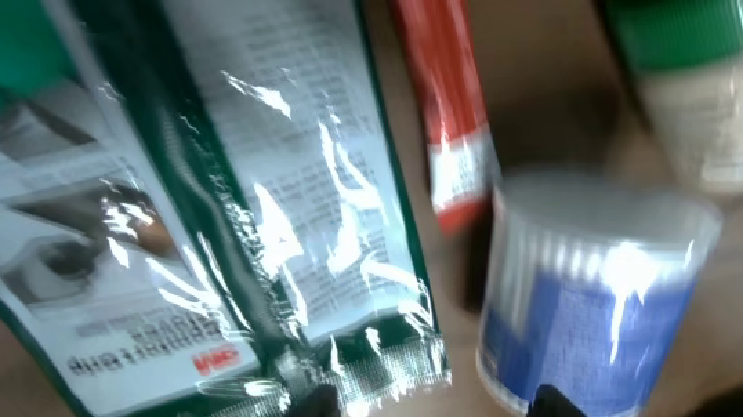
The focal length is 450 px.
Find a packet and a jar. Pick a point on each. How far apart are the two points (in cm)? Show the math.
Packet: at (206, 269), depth ~ 14.8 cm
Jar: at (602, 247), depth ~ 13.9 cm
Difference in the image plane ~ 12.8 cm
Depth difference = 14.8 - 13.9 = 0.9 cm
Total distance = sqrt(difference in the image plane**2 + depth difference**2) = sqrt(12.8**2 + 0.9**2) = 12.8 cm
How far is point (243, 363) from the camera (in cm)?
17.2
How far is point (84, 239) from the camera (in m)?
0.131
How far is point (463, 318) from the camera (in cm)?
22.0
